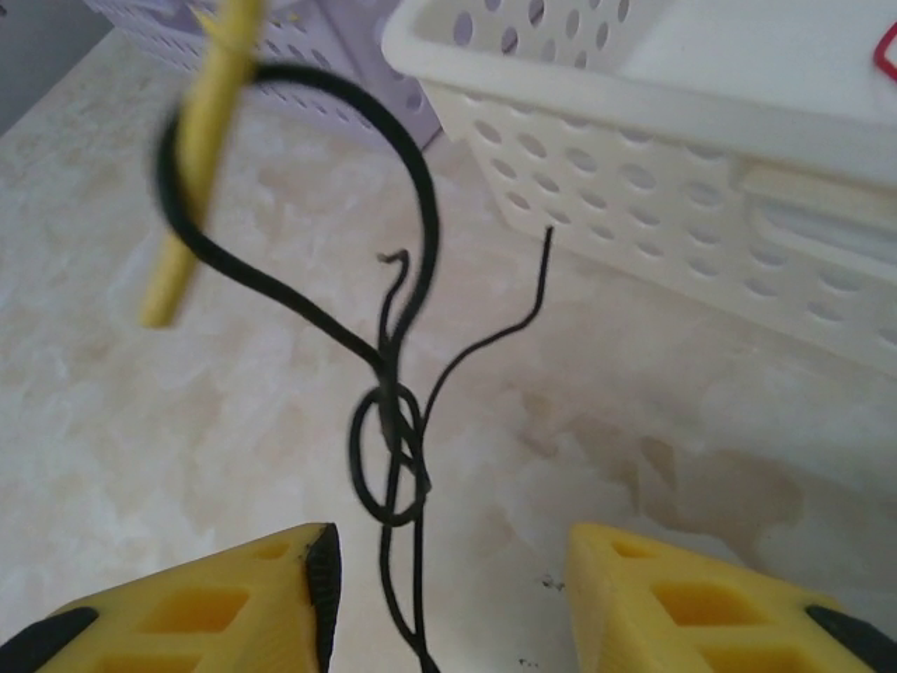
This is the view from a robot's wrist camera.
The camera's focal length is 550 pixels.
the depth move for the lilac basket located at (334,35) to reach the white basket located at (702,143), relative to the camera, is closer
Increasing the gripper's distance from the white basket located at (702,143) requires a lateral move to the left.
On the horizontal axis of the image, the gripper is positioned relative to the lilac basket located at (334,35) on the right.
The vertical direction in the picture that takes the lilac basket located at (334,35) to the white basket located at (702,143) is down.
